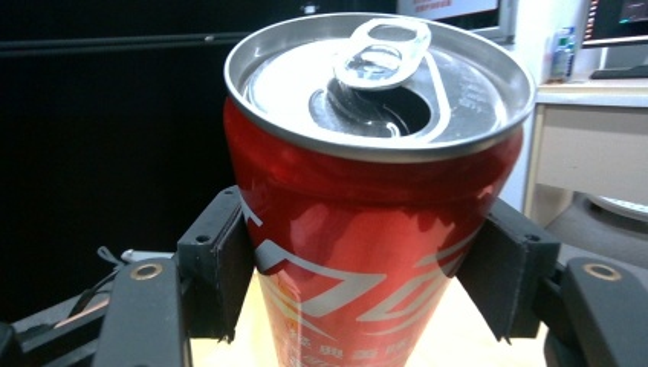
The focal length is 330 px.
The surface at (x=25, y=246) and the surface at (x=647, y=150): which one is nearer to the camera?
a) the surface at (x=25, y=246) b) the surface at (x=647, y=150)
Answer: a
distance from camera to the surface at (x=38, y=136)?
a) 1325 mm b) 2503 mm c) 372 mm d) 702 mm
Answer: d
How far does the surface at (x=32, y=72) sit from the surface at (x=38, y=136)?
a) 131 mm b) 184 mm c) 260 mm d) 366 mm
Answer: a
